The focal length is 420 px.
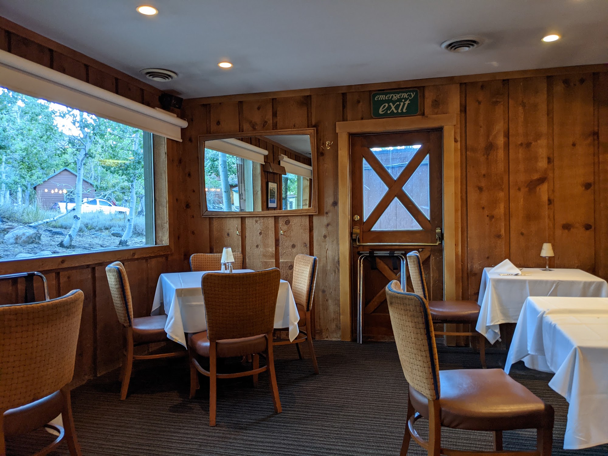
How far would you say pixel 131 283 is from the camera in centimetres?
382

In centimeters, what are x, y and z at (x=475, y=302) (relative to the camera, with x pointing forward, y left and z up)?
(374, -151, -66)

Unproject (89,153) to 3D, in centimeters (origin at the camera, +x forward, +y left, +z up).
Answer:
(351, 177, 61)

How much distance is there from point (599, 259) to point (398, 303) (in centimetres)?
306

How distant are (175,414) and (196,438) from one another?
1.21 feet

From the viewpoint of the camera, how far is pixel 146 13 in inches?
106

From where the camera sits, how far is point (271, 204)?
445 cm

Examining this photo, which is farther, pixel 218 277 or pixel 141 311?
pixel 141 311

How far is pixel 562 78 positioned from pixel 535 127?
48 centimetres

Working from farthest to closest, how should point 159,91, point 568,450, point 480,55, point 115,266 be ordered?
1. point 159,91
2. point 480,55
3. point 115,266
4. point 568,450

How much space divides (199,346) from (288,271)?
1940 mm

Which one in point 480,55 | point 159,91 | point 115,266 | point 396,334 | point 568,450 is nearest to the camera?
point 396,334

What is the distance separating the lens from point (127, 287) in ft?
9.55

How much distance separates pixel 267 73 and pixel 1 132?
212 cm

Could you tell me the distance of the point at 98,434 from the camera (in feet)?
8.04

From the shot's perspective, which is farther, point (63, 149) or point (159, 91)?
point (159, 91)

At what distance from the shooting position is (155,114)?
157 inches

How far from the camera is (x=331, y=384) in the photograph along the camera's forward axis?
10.3 ft

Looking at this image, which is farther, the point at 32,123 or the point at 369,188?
the point at 369,188

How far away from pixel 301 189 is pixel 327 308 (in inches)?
49.2

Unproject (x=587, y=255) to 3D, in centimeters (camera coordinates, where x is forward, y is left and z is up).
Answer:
(379, -253, -25)

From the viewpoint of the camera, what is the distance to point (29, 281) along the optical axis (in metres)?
2.77

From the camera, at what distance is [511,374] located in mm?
3250
